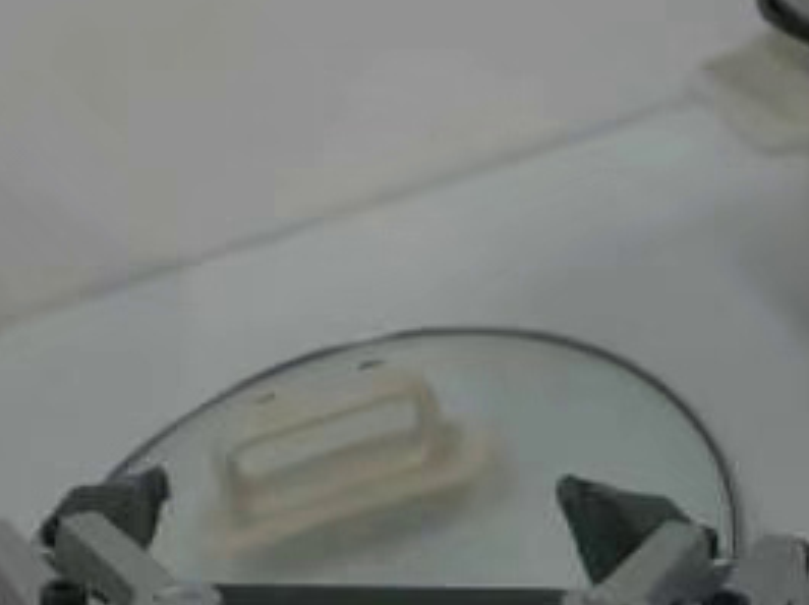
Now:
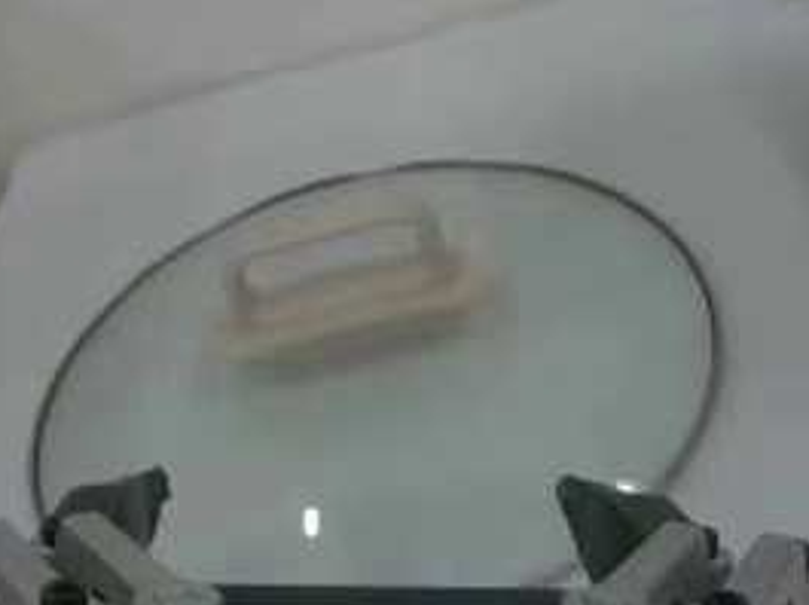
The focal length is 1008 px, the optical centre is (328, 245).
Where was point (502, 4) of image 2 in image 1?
[471, 166]
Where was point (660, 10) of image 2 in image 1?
[628, 166]
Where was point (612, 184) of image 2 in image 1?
[602, 344]
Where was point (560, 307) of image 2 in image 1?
hidden
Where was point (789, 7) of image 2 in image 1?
[753, 158]
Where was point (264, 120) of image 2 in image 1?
[241, 294]
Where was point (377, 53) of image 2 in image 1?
[350, 220]
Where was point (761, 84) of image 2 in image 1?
[738, 234]
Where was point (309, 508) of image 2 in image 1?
out of view
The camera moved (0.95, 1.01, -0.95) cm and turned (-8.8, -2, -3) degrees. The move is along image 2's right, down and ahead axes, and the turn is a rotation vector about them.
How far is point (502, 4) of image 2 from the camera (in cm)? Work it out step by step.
Same point in image 1: (471, 166)
Lens distortion: small
With the camera's turn undone = (471, 166) rotated by (8.8, 2, 3) degrees = (519, 15)
Shift in x = 519 - 502 = 17 px
Pixels from centre = 519 - 328 = 191 px
Depth = (focal length × move right - pixels from centre × move ahead) / shift = (1008 × 0.95 - 191 × (-0.95)) / 17 = (957.6 - (-181.45)) / 17 = 1139.05 / 17 = 67.0 cm
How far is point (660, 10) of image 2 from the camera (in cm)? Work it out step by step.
Same point in image 1: (628, 166)
Lens distortion: small
With the camera's turn undone = (628, 166) rotated by (8.8, 2, 3) degrees = (682, 23)
Shift in x = 682 - 660 = 22 px
Pixels from centre = 682 - 328 = 354 px
Depth = (focal length × move right - pixels from centre × move ahead) / shift = (1008 × 0.95 - 354 × (-0.95)) / 22 = (957.6 - (-336.3)) / 22 = 1293.9 / 22 = 58.8 cm
